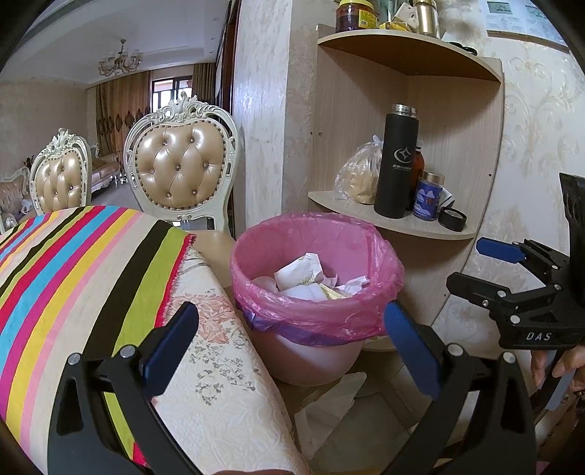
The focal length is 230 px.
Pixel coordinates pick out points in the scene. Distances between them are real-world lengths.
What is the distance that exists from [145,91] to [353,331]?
5601 mm

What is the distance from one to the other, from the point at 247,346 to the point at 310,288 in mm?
169

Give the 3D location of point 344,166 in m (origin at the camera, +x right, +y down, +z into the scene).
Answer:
(0.111, -0.158, 0.462)

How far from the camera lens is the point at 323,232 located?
41.0 centimetres

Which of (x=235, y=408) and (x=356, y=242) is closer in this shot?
(x=235, y=408)

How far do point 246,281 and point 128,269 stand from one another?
0.19 metres

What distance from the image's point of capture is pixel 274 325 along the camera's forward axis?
0.23 metres

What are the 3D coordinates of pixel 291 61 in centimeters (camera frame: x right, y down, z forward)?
(-0.3, -37.4, 36.5)

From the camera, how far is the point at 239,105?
37.38 inches

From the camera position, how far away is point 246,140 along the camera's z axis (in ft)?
2.80

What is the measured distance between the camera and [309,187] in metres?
0.51

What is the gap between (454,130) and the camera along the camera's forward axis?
1.208 ft

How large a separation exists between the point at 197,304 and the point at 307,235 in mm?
244

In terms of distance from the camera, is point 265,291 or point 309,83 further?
point 309,83

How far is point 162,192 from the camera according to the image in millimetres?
840

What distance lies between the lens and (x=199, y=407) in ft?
0.41

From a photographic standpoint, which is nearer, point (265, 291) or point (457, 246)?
point (265, 291)

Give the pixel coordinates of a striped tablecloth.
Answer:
[76,270]
